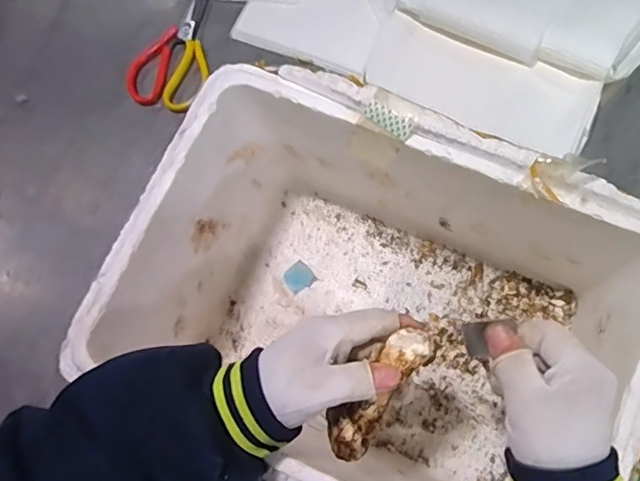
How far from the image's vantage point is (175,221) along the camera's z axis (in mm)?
471

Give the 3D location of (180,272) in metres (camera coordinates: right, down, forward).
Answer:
(-0.130, 0.031, 0.516)

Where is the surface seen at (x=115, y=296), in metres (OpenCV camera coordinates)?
(-0.161, 0.046, 0.439)

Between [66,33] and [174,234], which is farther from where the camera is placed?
[66,33]

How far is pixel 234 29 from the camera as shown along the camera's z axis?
772 millimetres

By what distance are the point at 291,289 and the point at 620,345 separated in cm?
35.9

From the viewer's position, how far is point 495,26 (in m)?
0.672

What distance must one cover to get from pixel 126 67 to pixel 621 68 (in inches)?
26.10

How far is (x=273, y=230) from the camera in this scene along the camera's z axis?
2.123ft

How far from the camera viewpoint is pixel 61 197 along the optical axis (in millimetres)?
760

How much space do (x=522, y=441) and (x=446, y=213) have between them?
0.274 metres

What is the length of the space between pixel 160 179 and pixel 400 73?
37.9cm

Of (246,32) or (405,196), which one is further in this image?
(246,32)

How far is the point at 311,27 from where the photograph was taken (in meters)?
0.745

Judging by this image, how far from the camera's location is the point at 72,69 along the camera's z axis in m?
0.788

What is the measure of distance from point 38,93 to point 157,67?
6.63 inches

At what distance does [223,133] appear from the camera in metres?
0.484

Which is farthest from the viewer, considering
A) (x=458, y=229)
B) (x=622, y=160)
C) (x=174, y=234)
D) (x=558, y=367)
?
(x=622, y=160)

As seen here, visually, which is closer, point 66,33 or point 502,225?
point 502,225

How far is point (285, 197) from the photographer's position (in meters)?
0.662

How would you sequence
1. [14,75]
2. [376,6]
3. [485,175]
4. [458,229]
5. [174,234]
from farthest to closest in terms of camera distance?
[14,75] > [376,6] > [458,229] > [174,234] > [485,175]

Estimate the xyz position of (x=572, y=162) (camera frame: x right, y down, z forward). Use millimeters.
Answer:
(192, -59, 381)

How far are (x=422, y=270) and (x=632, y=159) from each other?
12.22 inches
